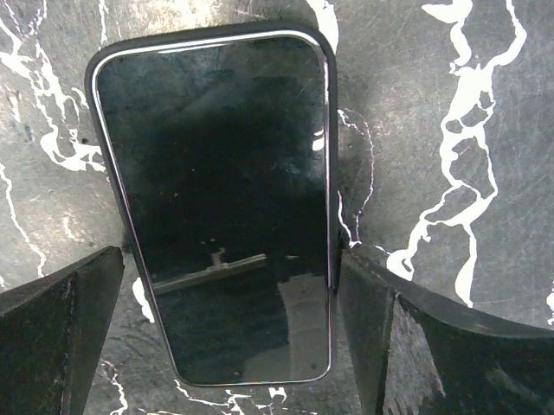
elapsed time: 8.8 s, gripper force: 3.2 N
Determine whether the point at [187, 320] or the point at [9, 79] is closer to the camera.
point at [9, 79]
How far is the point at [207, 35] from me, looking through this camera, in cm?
10.6
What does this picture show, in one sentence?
It shows a black phone-like device lying on a dark, white-veined surface between two dark gripper fingers.
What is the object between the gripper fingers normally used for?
Making calls and sending messages.
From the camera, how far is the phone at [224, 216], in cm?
13.1
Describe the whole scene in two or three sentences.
A dark, glossy rectangular device that looks like a phone lies on a black surface with white marble-like veins. Two dark gripper fingers reach in from the lower left and lower right, on either side of it. The shiny face of the device shows faint reflections near its lower end.
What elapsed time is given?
The elapsed time is 8.8 s.
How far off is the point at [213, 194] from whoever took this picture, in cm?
12.7
